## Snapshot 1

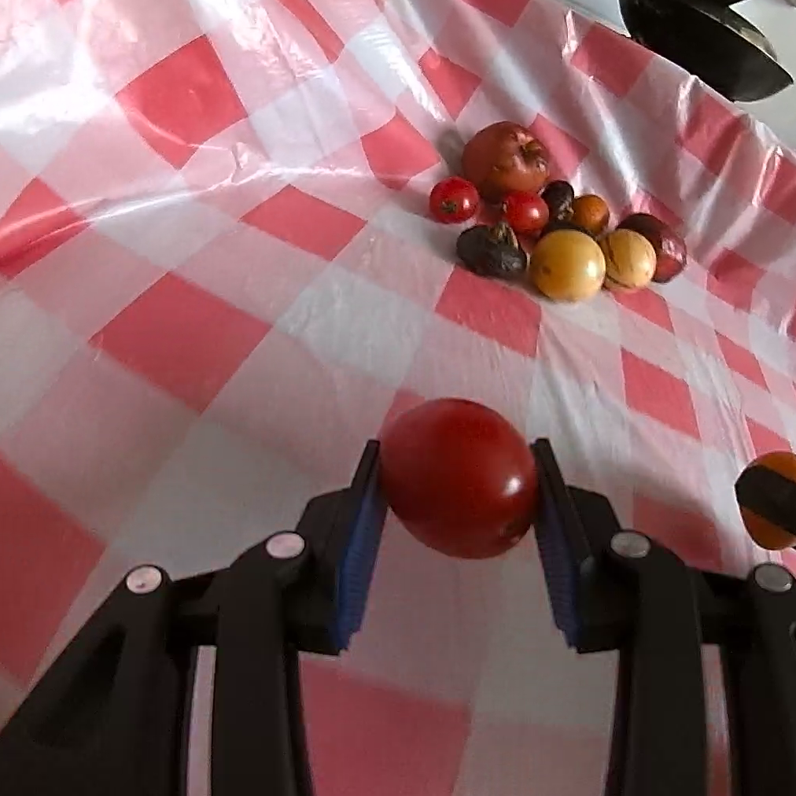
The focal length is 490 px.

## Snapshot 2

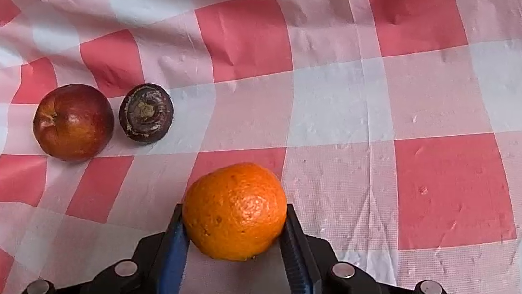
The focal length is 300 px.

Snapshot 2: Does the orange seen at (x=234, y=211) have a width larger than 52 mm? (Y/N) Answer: N.
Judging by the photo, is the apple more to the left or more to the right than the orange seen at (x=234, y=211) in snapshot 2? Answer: left
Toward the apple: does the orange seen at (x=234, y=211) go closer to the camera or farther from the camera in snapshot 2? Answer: farther
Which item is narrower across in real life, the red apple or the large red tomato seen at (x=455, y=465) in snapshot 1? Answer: large red tomato
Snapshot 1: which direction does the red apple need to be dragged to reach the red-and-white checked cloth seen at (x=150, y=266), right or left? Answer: left
